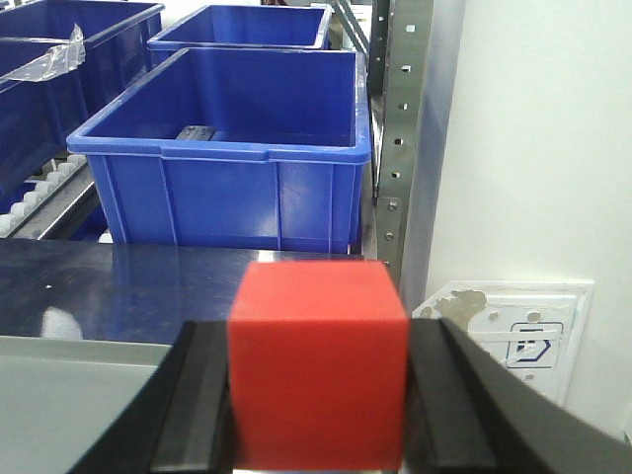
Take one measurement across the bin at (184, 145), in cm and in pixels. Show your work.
Physical span ~ 33.3 cm
Edge pixels: (67, 141), (369, 152)
Span in pixels = sqrt((369 - 67)**2 + (152 - 141)**2) = 302 px
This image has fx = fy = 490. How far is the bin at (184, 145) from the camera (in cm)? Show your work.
Depth = focal length * physical span / span in pixels = 490 * 33.3 / 302 = 54.0 cm
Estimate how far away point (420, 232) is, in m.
0.87
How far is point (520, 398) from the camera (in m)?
0.08
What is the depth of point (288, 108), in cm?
92.7
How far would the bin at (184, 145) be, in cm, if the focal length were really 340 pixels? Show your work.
Depth = focal length * physical span / span in pixels = 340 * 33.3 / 302 = 37.5 cm
